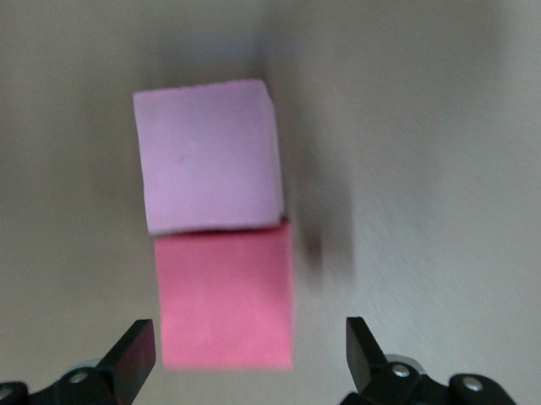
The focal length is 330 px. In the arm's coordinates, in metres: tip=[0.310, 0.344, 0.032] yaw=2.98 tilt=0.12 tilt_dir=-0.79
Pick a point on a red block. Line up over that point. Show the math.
Red block: at (226, 295)
Where the gripper would land: (250, 322)
Gap right in the picture ≈ -0.006 m
Gap up in the picture ≈ 0.020 m
Picture right, in the arm's axes = (cos(yaw), sin(yaw)) = (cos(2.98), sin(2.98)) = (-0.987, 0.161)
Picture up, in the arm's axes = (-sin(yaw), cos(yaw)) = (-0.161, -0.987)
Move = gap right * picture right + gap up * picture up = -0.006 * (-0.987, 0.161) + 0.020 * (-0.161, -0.987) = (0.003, -0.021) m
Target = tip + move = (0.310, 0.344) + (0.003, -0.021) = (0.313, 0.323) m
Distance to move = sqrt(0.003^2 + (-0.021)^2) = 0.021 m
Already lined up (within 0.02 m)? 0.021 >= 0.02, so no
